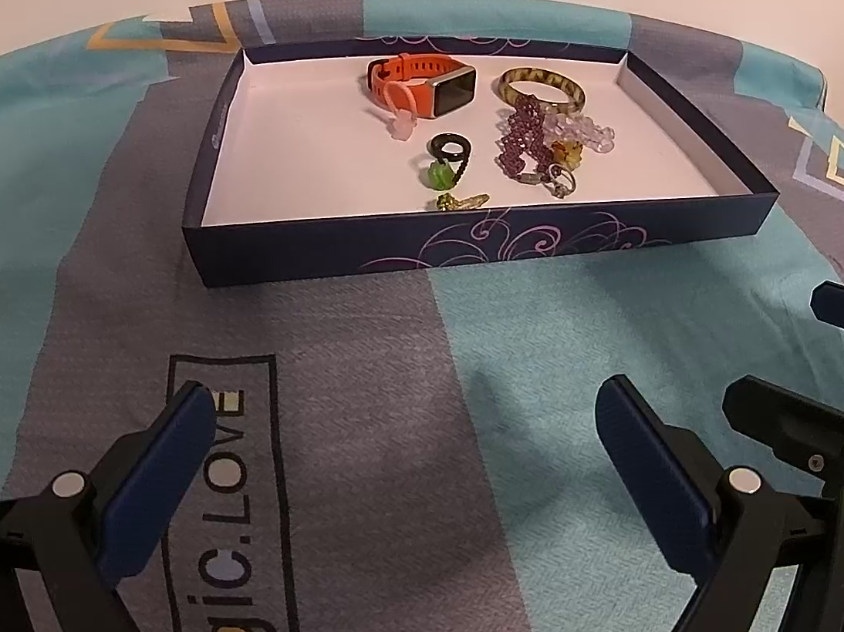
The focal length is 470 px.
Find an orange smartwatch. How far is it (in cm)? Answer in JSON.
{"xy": [446, 90], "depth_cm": 26.9}
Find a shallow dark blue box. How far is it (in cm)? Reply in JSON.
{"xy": [364, 243], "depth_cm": 17.8}
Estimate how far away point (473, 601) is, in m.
0.10
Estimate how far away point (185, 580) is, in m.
0.10
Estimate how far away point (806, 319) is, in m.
0.18
